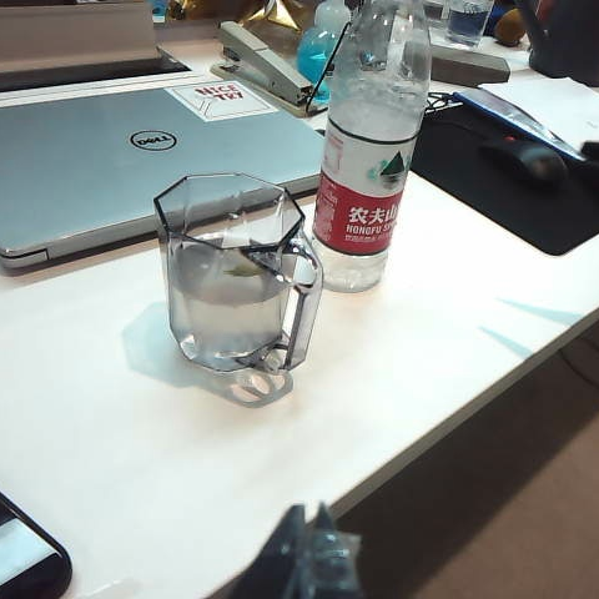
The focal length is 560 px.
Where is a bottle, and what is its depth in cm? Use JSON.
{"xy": [382, 65], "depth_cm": 33.7}
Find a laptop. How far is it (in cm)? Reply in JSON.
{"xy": [60, 177], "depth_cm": 45.4}
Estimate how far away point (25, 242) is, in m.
0.386
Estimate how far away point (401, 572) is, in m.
1.034
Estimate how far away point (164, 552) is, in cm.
26.9
